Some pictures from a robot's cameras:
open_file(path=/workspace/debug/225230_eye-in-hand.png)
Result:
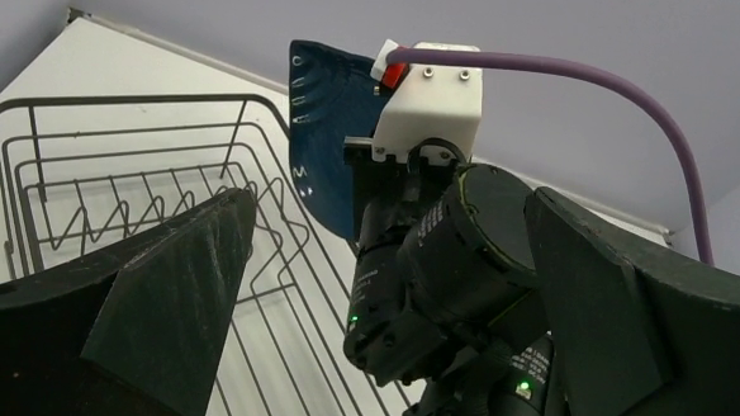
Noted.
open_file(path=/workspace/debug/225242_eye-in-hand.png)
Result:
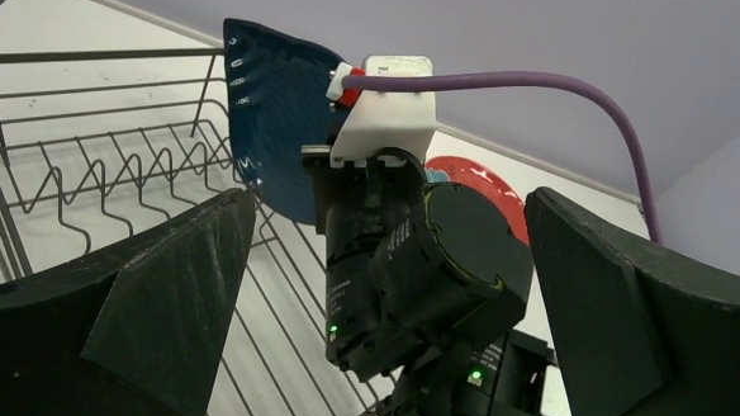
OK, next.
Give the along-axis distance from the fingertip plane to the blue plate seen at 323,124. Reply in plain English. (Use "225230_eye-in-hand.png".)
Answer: Estimated 0.227 metres.
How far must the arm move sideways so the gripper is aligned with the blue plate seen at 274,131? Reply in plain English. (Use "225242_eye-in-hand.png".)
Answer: Around 0.116 metres left.
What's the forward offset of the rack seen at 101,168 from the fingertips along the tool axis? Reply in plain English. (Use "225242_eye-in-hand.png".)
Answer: About 0.206 metres.
